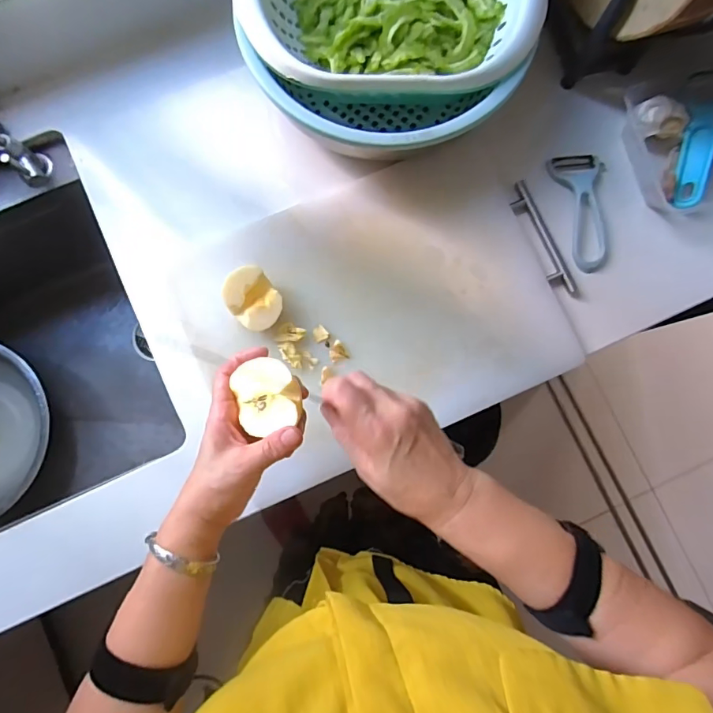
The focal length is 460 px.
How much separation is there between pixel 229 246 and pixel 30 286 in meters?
0.419

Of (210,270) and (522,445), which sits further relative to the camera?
(522,445)

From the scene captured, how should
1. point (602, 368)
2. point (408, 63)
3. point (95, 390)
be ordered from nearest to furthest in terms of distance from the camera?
point (408, 63), point (95, 390), point (602, 368)

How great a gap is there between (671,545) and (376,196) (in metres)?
1.389

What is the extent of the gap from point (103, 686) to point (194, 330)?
12.62 inches

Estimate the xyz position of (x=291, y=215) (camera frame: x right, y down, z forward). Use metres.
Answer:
(-0.076, -0.165, 0.537)

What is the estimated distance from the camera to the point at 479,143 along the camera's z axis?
56.0 cm

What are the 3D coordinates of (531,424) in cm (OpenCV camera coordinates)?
(51.4, 20.0, 134.3)

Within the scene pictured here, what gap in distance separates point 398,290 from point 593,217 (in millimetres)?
245

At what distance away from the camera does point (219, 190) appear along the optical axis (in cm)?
53.3

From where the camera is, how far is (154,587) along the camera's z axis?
345mm

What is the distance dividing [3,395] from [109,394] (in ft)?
0.528

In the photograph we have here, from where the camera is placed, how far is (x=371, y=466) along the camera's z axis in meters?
0.341

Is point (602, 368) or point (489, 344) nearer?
point (489, 344)

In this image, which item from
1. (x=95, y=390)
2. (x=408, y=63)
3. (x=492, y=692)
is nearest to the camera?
(x=492, y=692)

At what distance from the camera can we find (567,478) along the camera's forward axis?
1341mm

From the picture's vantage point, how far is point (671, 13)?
0.409m

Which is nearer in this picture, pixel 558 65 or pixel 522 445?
pixel 558 65

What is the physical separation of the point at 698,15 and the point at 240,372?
0.516 metres

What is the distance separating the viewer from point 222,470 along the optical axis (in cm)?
36.2

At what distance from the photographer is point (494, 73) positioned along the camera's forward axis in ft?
1.475

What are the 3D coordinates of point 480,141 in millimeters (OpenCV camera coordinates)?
(152, -263, 561)

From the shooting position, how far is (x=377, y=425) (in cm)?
32.7
